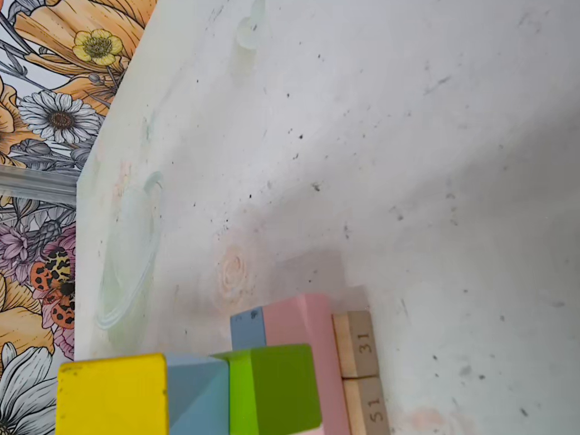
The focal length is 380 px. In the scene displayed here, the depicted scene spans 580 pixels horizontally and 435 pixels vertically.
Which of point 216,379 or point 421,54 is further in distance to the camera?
point 421,54

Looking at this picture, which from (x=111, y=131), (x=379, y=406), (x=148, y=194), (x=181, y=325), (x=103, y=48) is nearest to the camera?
(x=379, y=406)

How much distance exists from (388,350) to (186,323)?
187 mm

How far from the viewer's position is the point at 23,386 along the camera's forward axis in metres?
0.568

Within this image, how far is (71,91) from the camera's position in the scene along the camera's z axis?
0.529 meters

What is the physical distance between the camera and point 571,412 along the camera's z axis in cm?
11.4

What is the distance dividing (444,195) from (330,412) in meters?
0.087

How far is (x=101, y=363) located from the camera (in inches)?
4.30

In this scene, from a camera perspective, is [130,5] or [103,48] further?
[103,48]

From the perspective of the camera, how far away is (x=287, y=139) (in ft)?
0.729

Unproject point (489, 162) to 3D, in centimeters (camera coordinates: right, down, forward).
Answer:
(6.5, -1.6, 14.0)

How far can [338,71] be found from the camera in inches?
7.79

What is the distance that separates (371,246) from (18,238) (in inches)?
28.86

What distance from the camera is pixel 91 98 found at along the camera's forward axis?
0.552 meters

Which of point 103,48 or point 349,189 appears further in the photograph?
point 103,48

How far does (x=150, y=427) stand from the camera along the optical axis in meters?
0.103

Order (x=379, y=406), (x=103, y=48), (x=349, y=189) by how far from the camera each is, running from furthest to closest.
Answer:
(x=103, y=48), (x=349, y=189), (x=379, y=406)

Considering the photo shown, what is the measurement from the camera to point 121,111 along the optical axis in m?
0.497

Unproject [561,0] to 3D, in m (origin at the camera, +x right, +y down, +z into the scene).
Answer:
(0.079, -0.060, 0.133)

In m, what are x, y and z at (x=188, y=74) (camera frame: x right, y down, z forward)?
(-0.095, -0.119, 0.339)

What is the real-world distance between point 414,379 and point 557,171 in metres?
0.080

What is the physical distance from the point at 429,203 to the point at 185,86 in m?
0.261

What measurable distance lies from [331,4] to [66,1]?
366mm
